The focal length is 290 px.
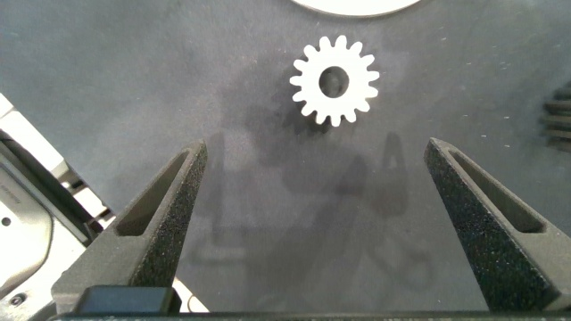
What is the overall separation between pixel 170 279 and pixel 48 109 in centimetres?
14.4

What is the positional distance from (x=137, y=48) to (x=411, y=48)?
5.83 inches

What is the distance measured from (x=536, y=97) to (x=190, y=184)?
7.33 inches

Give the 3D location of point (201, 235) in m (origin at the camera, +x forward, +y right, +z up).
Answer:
(0.182, -0.056, -0.047)

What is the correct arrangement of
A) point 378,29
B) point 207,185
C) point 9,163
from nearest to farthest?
point 378,29 < point 207,185 < point 9,163

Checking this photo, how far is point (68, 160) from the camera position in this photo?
0.566 ft

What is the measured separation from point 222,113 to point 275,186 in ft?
0.172

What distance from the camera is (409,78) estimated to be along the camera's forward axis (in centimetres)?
15.8

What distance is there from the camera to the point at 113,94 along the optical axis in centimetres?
16.3

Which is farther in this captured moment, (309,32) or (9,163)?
(9,163)

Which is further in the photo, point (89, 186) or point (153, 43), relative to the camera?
point (89, 186)

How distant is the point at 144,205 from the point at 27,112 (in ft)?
0.453

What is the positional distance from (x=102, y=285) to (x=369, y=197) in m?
0.143

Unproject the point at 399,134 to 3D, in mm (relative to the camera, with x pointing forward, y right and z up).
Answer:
(165, 63, 15)

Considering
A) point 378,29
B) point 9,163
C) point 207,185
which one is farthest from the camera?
point 9,163

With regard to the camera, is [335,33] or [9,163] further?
[9,163]

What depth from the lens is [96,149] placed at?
0.171 m

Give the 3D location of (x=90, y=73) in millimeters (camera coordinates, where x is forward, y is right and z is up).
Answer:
(160, -111, 49)

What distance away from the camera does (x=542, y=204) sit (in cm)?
17.3

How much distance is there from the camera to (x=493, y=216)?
0.269ft

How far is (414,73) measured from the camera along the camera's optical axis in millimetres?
157

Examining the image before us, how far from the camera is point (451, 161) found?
0.346 ft

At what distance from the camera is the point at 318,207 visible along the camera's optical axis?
0.176 metres
